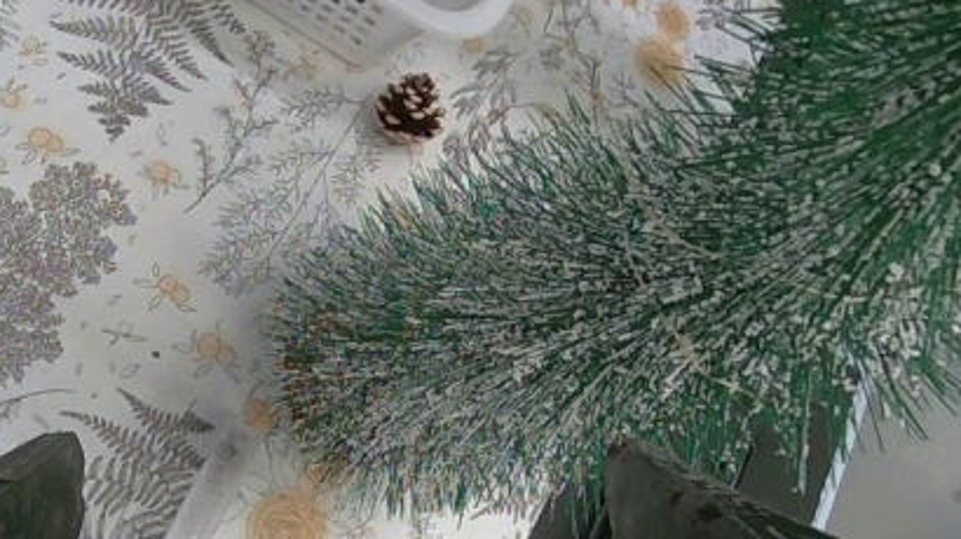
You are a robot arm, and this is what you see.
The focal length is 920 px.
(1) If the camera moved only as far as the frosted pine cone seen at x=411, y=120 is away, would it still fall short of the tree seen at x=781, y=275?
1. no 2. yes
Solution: 1
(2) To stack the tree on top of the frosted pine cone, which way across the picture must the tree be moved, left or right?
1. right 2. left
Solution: 2
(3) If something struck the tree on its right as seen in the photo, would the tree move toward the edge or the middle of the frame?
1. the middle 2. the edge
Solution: 1
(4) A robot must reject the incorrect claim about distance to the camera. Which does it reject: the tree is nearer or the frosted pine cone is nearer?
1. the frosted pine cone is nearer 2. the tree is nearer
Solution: 1
